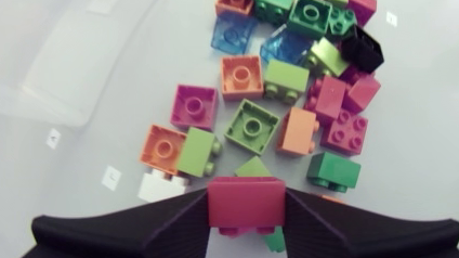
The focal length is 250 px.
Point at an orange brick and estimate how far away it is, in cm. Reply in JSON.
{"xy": [301, 125], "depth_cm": 17.2}
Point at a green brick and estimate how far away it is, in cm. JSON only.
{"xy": [252, 128], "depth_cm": 19.0}
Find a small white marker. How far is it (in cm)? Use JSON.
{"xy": [110, 179], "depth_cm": 18.8}
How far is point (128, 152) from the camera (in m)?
0.194
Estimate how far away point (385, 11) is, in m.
0.237
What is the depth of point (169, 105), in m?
0.203
